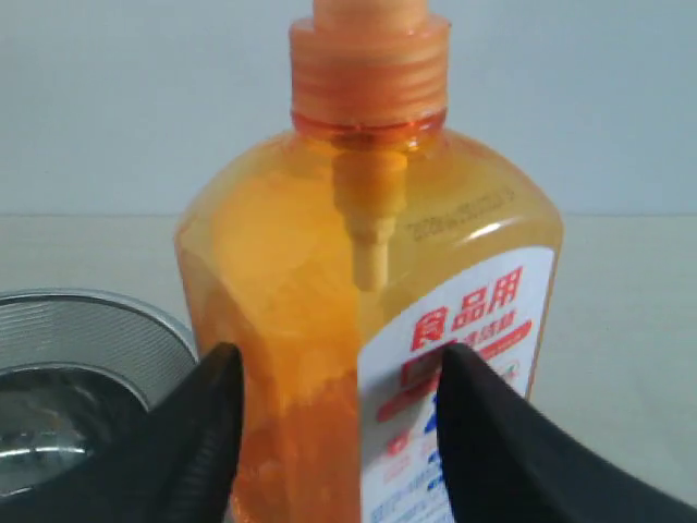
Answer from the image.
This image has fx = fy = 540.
Q: Could you tell me how far to the left or right the strainer near (77, 327) is from the fingers? [millimetres]
A: left 141
Q: In the direction the gripper is pointing, how far off is the strainer near (77, 327)? [millimetres]
A: 155
